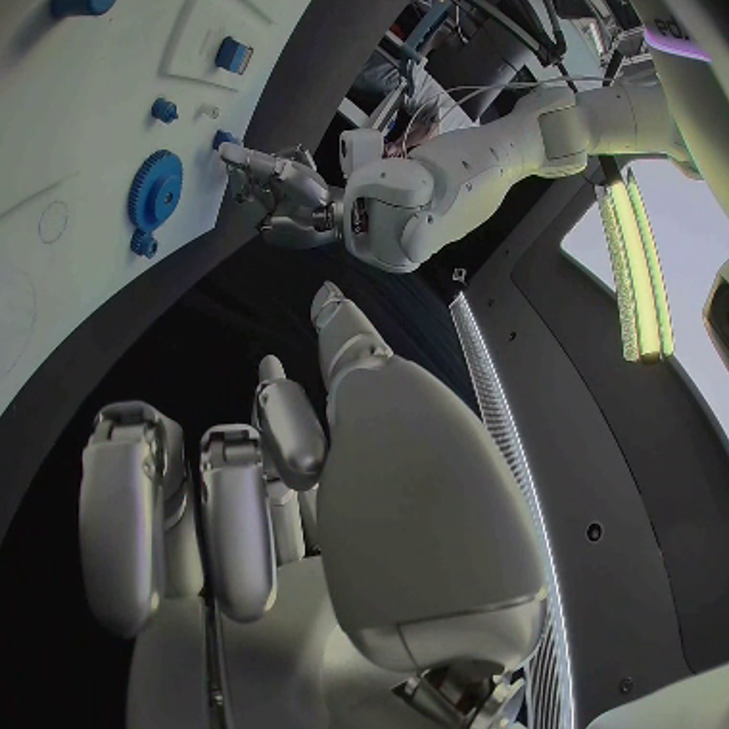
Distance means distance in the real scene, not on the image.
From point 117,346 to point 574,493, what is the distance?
173.7 centimetres

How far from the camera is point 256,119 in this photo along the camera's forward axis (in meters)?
0.27

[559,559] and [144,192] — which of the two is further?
[559,559]

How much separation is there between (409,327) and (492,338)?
3.015 feet

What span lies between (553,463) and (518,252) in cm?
179.3

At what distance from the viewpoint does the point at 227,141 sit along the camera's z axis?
0.708ft

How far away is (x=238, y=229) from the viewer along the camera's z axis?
439 mm

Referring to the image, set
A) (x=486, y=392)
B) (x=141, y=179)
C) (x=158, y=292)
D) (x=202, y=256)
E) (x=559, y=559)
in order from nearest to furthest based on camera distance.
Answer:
(x=141, y=179), (x=158, y=292), (x=202, y=256), (x=559, y=559), (x=486, y=392)

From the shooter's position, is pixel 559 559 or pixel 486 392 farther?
pixel 486 392

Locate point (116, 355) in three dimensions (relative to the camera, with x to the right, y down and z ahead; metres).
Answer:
(-0.295, -0.018, 0.221)

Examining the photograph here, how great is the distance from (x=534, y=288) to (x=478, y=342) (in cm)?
63.7

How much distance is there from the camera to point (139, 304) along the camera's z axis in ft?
0.77

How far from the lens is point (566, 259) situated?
1753mm

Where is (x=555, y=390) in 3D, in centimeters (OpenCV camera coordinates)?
(124.5, 10.1, 143.3)

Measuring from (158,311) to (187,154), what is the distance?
19.0cm

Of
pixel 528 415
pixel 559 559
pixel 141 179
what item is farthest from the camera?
pixel 528 415

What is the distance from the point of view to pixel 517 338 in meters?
1.91

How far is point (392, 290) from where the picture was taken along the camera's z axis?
1920 millimetres

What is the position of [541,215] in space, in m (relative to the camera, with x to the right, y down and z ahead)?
(1.834, -1.270, 2.214)

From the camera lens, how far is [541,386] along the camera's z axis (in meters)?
1.53

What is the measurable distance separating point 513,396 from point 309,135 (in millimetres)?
1790

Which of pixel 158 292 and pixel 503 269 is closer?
pixel 158 292

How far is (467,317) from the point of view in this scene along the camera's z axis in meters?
2.57
